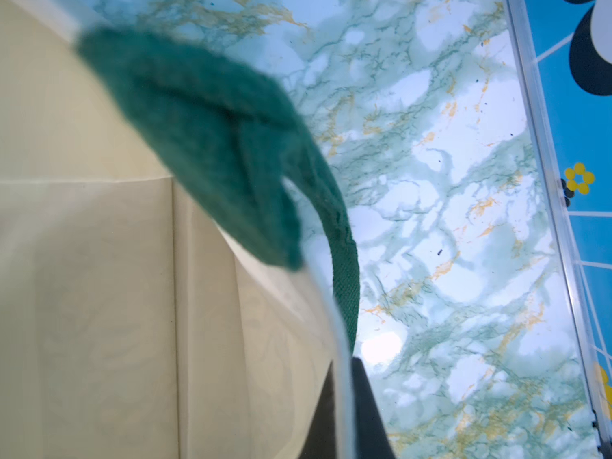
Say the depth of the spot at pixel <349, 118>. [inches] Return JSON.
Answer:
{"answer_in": 9.6}
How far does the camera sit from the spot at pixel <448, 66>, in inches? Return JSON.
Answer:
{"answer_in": 9.4}
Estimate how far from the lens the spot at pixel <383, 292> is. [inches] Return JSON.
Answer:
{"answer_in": 10.2}
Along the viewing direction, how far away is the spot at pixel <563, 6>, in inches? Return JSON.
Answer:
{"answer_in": 9.5}
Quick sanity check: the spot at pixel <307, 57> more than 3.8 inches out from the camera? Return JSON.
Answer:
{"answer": true}
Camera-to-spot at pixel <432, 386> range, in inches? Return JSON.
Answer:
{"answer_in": 10.6}
